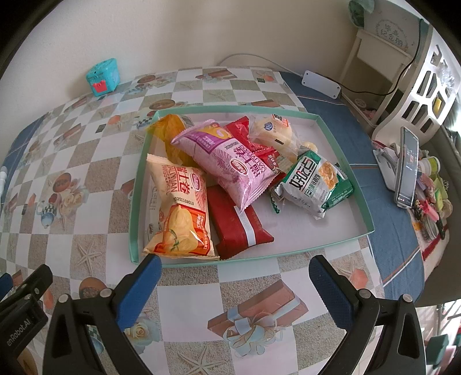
How wide does the hand have to open to take the pink packet at pixel (239, 171), in cm?
About 4.2 cm
What's the camera depth reading for the green packet at pixel (314, 184), in cm?
About 17.2 cm
